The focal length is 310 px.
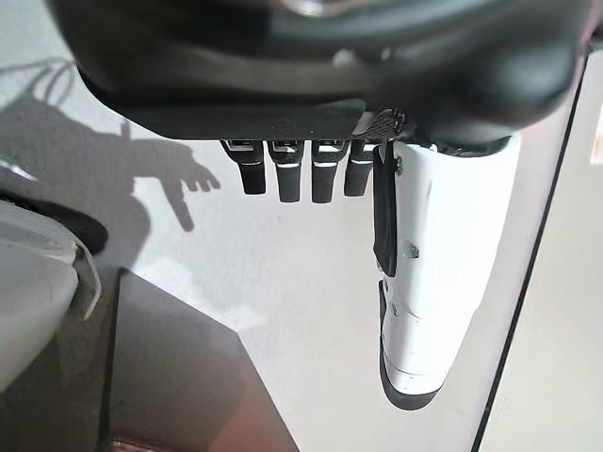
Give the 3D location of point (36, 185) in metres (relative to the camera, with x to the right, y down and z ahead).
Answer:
(-0.420, -0.054, 0.469)

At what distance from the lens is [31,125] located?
0.457 m

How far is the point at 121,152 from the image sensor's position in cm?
52.2

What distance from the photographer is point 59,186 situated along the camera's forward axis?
48.5 cm

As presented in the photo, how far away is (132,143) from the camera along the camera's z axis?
1.735 ft

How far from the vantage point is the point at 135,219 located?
1.803 feet

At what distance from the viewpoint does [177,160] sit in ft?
1.874

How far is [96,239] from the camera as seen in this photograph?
51.8 cm

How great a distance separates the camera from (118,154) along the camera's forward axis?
20.52 inches

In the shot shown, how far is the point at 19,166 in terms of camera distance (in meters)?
0.456

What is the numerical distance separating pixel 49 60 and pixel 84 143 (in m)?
0.124

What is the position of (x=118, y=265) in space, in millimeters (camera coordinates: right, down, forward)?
(-341, 78, 546)

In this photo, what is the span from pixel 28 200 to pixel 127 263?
0.171m

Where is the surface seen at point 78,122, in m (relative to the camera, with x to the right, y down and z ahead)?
(-0.368, -0.156, 0.486)
